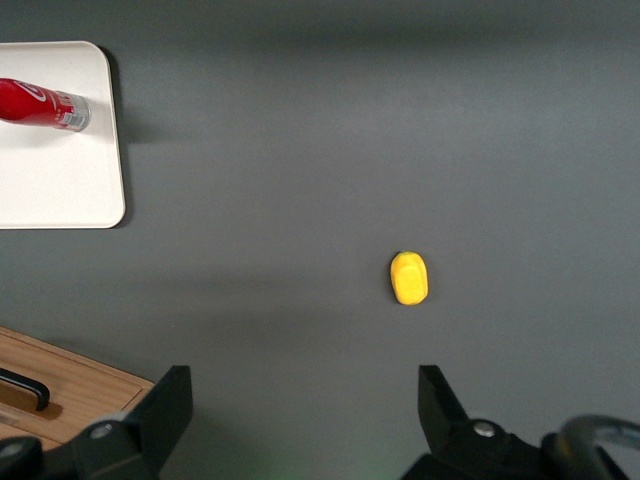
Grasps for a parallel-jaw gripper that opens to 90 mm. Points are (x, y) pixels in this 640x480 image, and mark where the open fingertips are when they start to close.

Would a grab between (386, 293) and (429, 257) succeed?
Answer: Yes

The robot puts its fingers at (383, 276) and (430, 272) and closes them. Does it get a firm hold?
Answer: Yes

